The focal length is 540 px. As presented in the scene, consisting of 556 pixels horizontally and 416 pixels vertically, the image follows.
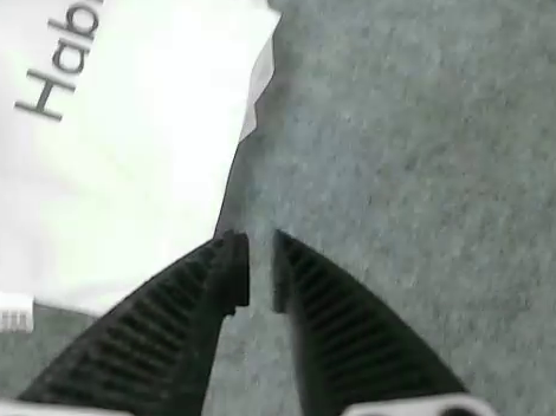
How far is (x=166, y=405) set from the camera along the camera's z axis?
8.3 centimetres

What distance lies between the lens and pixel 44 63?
0.210m

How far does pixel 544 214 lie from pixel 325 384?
0.218 m

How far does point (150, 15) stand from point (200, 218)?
8.6 centimetres

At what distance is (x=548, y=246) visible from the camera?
10.53 inches

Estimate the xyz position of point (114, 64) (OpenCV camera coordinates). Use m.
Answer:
(-0.066, -0.058, 0.215)

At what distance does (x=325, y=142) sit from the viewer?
0.799 ft

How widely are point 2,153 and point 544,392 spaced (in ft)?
0.893

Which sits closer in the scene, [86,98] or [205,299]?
[205,299]

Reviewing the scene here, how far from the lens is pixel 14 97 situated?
8.23 inches

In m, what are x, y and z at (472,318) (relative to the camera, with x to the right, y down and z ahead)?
(0.094, 0.053, 0.263)

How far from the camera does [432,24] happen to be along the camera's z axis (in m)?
0.248

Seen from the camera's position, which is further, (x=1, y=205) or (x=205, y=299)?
(x=1, y=205)

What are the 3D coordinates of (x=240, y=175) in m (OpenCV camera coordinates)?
(-0.017, -0.015, 0.239)

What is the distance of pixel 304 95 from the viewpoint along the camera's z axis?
240mm

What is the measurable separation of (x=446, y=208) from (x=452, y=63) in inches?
2.71

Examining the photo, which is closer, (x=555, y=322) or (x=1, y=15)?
(x=1, y=15)

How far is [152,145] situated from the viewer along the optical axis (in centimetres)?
22.3

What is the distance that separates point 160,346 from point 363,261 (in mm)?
168

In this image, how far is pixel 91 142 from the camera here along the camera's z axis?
216mm

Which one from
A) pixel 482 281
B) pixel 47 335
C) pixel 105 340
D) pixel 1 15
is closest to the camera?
pixel 105 340

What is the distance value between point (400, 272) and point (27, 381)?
0.171m

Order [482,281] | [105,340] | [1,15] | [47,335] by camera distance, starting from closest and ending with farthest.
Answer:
[105,340], [1,15], [47,335], [482,281]
